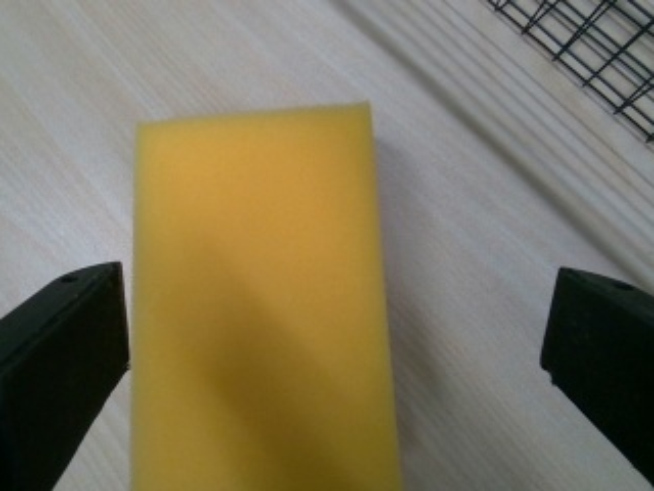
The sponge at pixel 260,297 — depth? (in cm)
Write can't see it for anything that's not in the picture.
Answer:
11.4cm
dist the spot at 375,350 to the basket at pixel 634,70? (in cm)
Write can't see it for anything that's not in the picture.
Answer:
12.9cm
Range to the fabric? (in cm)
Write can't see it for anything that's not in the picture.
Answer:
can't see it
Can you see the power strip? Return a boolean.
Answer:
False
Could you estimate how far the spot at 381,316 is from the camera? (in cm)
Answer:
11.5cm
